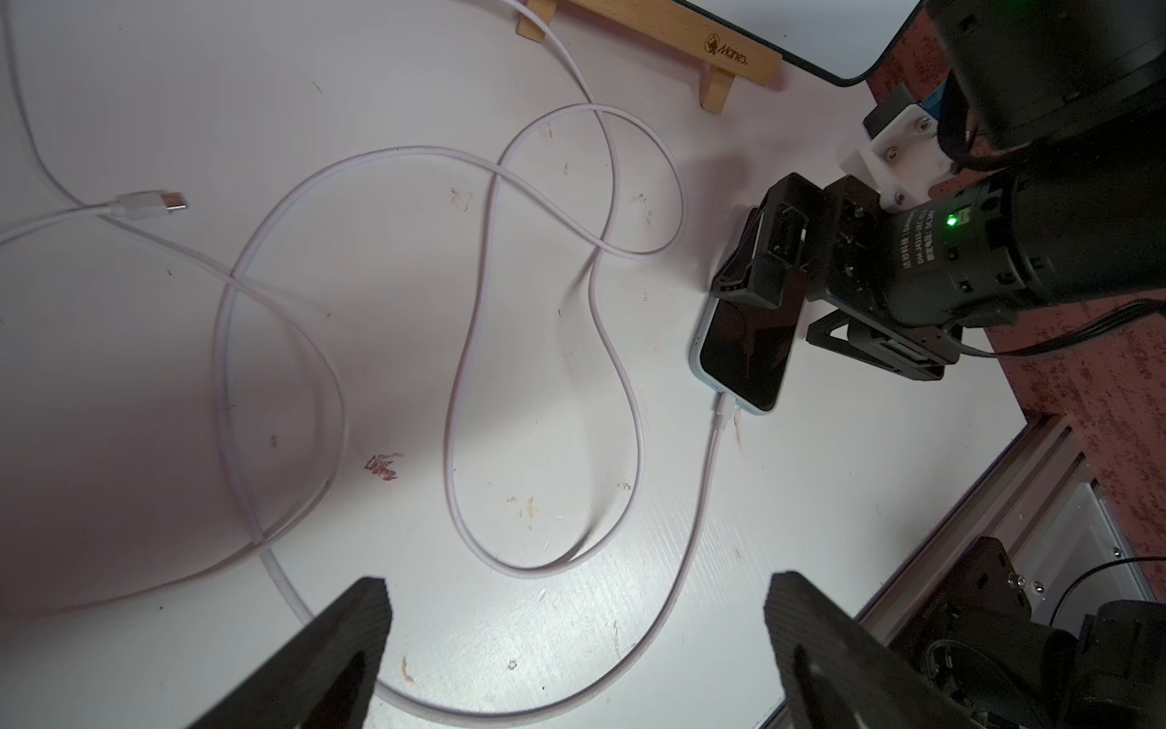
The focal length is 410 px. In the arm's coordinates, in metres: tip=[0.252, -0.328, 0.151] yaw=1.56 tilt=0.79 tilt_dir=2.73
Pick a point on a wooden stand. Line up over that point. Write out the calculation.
Wooden stand: at (735, 56)
Going straight down, the gripper lands at: (486, 522)
Gap right in the picture: about 0.152 m
Gap up in the picture: about 0.295 m
Picture right, in the arm's axes = (cos(yaw), sin(yaw)) = (cos(1.56), sin(1.56)) = (0.011, 1.000)
Picture up, in the arm's axes = (-sin(yaw), cos(yaw)) = (-1.000, 0.011)
Move = gap right * picture right + gap up * picture up = 0.152 * (0.011, 1.000) + 0.295 * (-1.000, 0.011) = (-0.293, 0.155) m
Goal = tip + move = (0.252, -0.328) + (-0.293, 0.155) = (-0.041, -0.173) m
Distance to move = sqrt((-0.293)^2 + 0.155^2) = 0.331 m
Lined up before the move (within 0.02 m)? 0.331 >= 0.02, so no
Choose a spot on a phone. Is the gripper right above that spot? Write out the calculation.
Phone: at (738, 355)
Going straight down, the gripper lands at: (486, 522)
Gap right in the picture: about 0.172 m
Gap up in the picture: about 0.100 m
Picture right, in the arm's axes = (cos(yaw), sin(yaw)) = (cos(1.56), sin(1.56)) = (0.011, 1.000)
Picture up, in the arm's axes = (-sin(yaw), cos(yaw)) = (-1.000, 0.011)
Move = gap right * picture right + gap up * picture up = 0.172 * (0.011, 1.000) + 0.100 * (-1.000, 0.011) = (-0.098, 0.173) m
Goal = tip + move = (0.252, -0.328) + (-0.098, 0.173) = (0.154, -0.155) m
Distance to move = sqrt((-0.098)^2 + 0.173^2) = 0.199 m
Lined up (within 0.02 m)? 0.199 >= 0.02, so no
